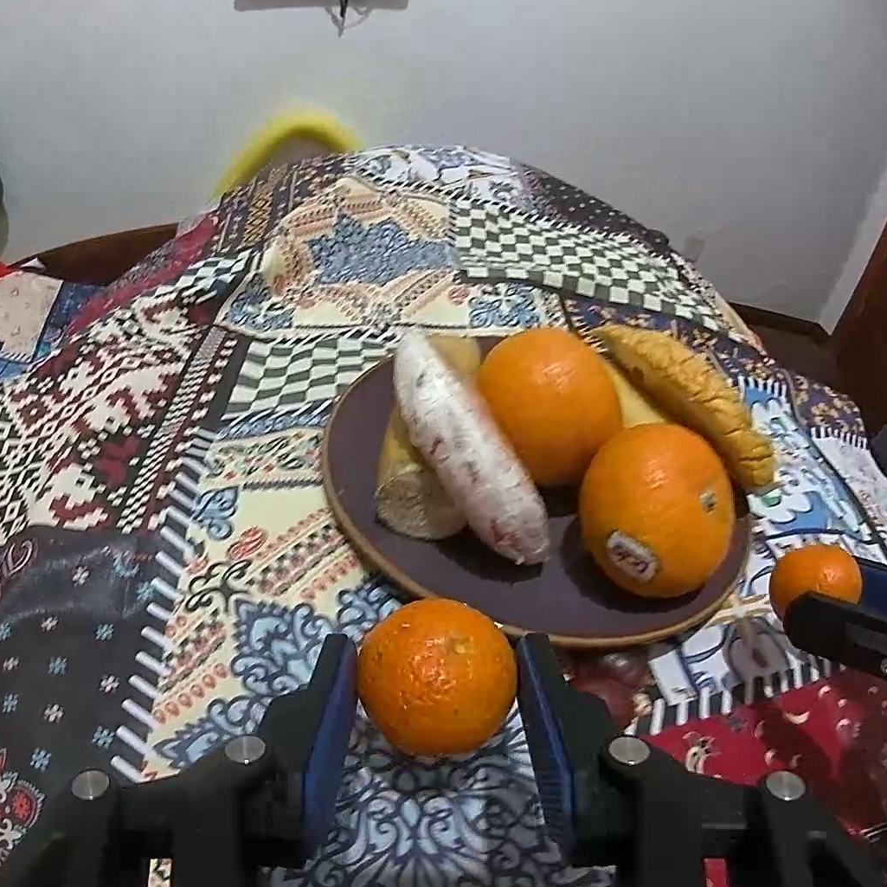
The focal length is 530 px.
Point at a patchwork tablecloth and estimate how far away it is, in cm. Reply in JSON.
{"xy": [50, 494], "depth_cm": 17.2}
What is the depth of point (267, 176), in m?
0.547
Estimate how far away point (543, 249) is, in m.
0.457
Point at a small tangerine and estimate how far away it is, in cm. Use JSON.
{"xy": [437, 689], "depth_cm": 10.5}
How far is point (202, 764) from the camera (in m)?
0.072
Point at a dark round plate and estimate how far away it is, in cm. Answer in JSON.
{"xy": [440, 563], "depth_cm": 19.2}
